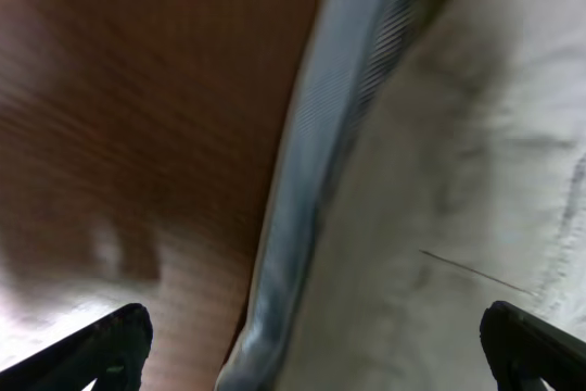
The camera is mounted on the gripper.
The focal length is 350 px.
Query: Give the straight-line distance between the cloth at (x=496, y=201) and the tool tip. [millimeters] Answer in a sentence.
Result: The cloth at (x=496, y=201) lies roughly 119 mm from the fingertips.
